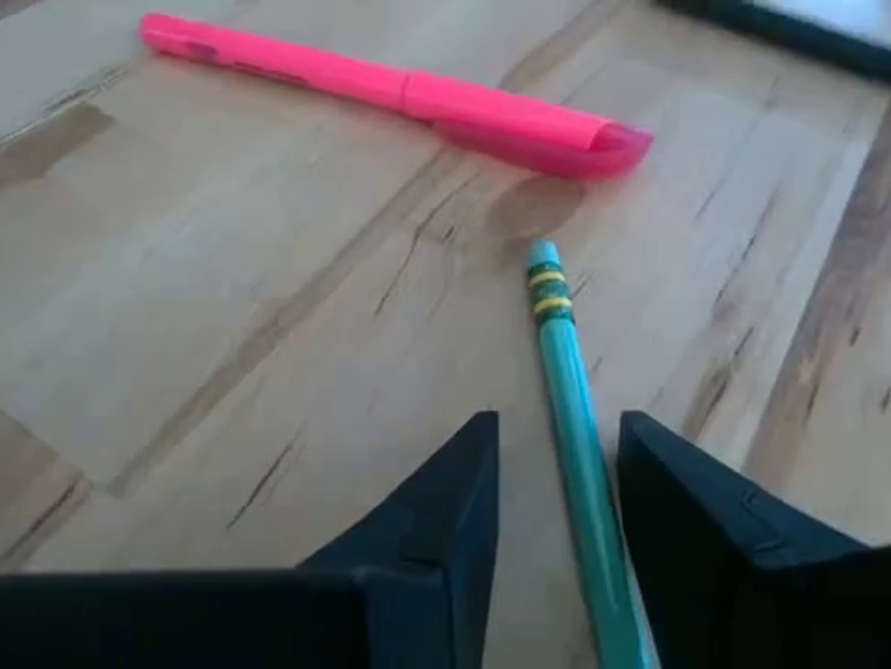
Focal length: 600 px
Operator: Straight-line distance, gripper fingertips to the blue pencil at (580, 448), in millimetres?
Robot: The gap is 8 mm.
